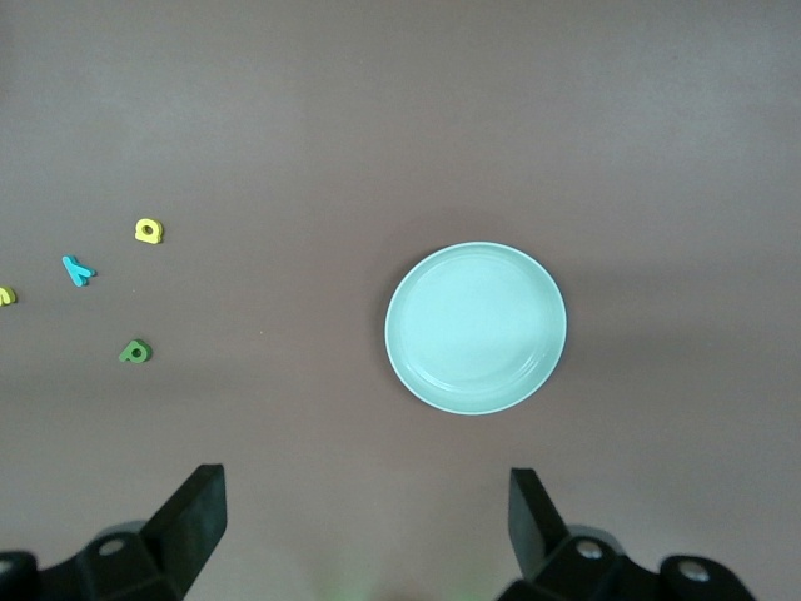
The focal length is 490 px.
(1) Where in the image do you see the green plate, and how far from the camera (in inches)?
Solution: 476,328, 21.3 inches
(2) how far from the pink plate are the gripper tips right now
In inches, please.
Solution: No pink plate in this image.
